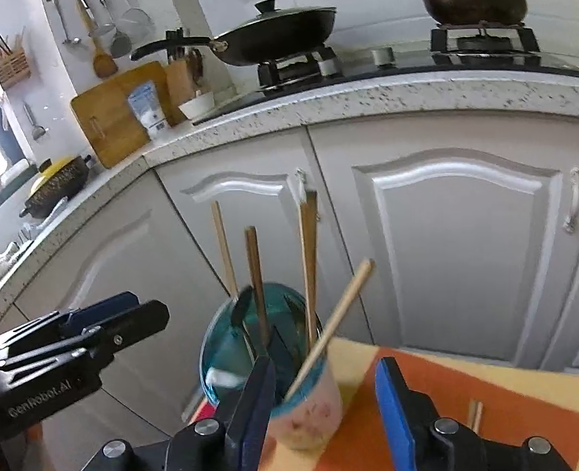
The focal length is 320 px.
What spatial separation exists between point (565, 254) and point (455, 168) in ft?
0.786

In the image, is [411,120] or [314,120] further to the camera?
[314,120]

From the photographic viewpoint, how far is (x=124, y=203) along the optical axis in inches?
26.86

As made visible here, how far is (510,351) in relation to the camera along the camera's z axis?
1.815 feet

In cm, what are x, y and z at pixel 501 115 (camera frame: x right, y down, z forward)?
(26.3, -16.8, 32.2)

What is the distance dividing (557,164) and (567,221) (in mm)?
95

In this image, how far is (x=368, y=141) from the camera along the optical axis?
0.453m

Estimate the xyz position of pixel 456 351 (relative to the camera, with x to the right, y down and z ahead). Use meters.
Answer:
(0.399, 0.269, 0.645)

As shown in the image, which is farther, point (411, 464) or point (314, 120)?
point (314, 120)

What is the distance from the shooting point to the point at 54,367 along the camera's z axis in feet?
0.312

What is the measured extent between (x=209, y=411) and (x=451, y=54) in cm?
73.0

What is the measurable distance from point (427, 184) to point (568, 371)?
591 mm

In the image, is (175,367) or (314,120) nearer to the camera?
(314,120)

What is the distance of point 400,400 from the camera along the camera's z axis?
8.2 centimetres

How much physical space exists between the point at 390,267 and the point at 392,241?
69 millimetres

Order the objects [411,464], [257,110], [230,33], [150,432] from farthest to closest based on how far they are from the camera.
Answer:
[150,432], [230,33], [257,110], [411,464]

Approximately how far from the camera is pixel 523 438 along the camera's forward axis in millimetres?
192

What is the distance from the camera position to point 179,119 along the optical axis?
1.029 m

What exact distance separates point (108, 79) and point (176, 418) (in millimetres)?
1109

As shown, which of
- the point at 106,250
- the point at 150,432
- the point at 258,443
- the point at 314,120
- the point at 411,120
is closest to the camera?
the point at 258,443

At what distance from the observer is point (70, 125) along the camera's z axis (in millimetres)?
901

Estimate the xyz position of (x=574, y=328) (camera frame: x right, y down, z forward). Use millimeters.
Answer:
(567, 160, 422)

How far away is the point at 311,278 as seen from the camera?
0.209m
